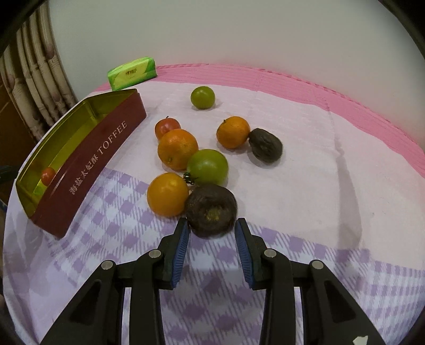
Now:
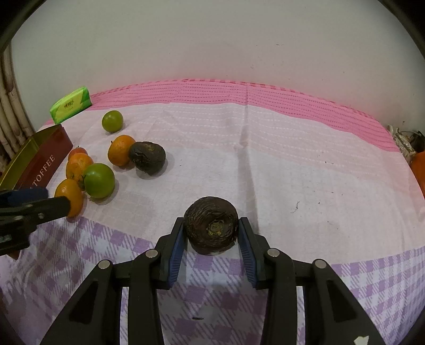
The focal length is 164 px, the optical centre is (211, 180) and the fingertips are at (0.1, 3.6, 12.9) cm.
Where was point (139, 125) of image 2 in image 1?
[233, 107]
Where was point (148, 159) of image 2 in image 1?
[274, 149]
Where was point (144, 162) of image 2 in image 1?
[269, 151]
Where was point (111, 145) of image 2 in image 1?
[224, 124]
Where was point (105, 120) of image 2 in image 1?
[195, 94]
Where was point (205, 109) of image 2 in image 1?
[293, 106]
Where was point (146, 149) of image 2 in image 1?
[270, 138]
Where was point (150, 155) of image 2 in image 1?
[275, 145]
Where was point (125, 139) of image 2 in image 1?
[242, 121]
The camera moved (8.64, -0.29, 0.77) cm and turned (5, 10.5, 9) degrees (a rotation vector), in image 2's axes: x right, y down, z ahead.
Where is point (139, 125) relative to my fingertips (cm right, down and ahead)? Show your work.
Same point in image 1: (233, 107)
Lens distortion: too large to triangulate
Depth by eye ≈ 22.9 cm
Right of the camera ≈ -11.3 cm
Down from the camera ≈ -8.7 cm
From the fingertips = (right, down, depth) − fingertips = (-11.3, -8.7, 22.9) − (0.1, 3.6, 12.9) = (-11.4, -12.3, 10.0) cm
Between the fingers? no
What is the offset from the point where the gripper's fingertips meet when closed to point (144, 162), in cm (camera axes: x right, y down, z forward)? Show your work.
Same point in image 1: (269, 151)
Lens distortion: too large to triangulate
Depth by eye ≈ 14.4 cm
Right of the camera ≈ -6.3 cm
Down from the camera ≈ -1.7 cm
From the fingertips = (right, down, depth) − fingertips = (-6.3, -1.7, 14.4) − (0.1, 3.6, 12.9) = (-6.4, -5.3, 1.5) cm
Between the fingers? no
